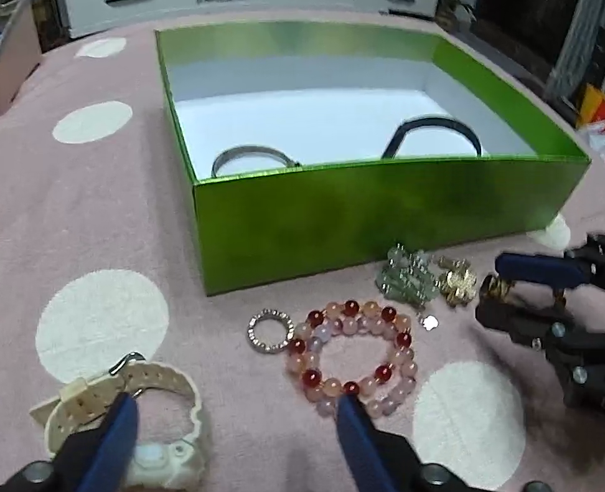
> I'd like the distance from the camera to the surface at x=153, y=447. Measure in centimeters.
10.4 centimeters
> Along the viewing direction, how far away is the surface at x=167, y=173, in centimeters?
24.6 centimeters
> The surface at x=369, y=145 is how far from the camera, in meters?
0.294 meters
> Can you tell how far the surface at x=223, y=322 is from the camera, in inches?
7.1 inches
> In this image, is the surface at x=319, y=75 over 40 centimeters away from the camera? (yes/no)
No
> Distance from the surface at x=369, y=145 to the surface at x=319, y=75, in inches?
3.8 inches
